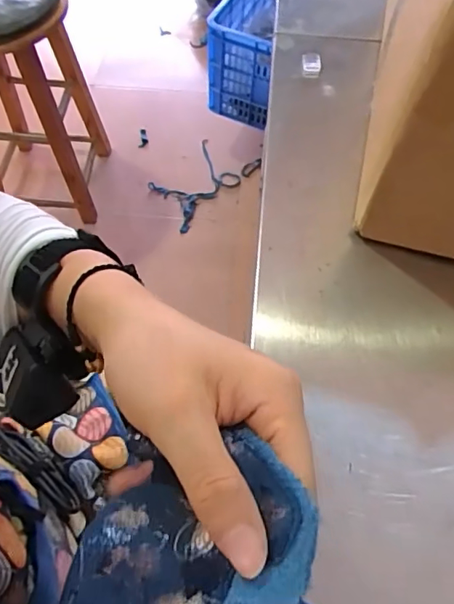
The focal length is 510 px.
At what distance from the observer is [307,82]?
0.503 m

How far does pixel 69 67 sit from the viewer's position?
1196 mm

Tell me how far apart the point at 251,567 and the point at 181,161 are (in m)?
1.453

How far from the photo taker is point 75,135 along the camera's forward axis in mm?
1501

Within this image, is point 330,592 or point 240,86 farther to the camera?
point 240,86

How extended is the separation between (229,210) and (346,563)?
4.025ft

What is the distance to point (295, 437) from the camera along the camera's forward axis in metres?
0.191

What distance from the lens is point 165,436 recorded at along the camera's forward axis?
18.4 centimetres

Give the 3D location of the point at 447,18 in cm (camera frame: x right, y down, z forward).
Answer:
(10.9, -14.1, 24.4)

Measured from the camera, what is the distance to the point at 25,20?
891mm

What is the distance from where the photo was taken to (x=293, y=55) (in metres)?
0.514

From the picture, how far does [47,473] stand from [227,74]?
1.106 metres

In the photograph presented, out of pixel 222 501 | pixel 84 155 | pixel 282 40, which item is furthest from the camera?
pixel 84 155

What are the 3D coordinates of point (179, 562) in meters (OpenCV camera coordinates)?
(-0.016, 0.086, 0.182)

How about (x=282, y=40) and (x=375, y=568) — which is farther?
(x=282, y=40)

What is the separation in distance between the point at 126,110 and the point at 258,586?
1653mm

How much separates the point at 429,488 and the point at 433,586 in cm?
5.1

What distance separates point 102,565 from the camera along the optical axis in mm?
185

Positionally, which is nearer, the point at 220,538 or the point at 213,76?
the point at 220,538

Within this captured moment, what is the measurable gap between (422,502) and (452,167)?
0.674 feet

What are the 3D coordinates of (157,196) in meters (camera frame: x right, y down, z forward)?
(-0.207, -0.315, 1.488)

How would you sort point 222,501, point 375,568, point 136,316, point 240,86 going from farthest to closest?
point 240,86 > point 375,568 > point 136,316 > point 222,501

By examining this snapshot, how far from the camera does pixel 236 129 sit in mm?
1559
